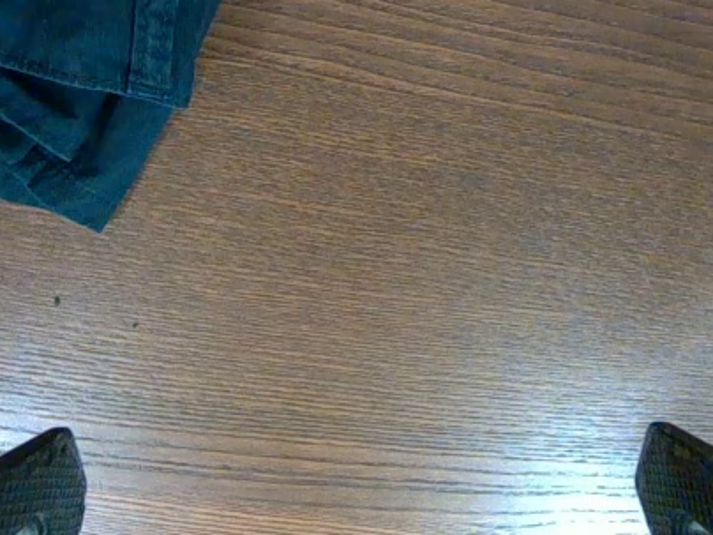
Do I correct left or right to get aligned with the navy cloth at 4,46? left
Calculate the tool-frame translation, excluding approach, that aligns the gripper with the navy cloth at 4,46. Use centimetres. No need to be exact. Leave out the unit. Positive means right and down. [-10, -5]
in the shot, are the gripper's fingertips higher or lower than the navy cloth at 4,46 lower
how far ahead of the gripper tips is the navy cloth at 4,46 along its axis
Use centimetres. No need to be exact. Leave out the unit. 10
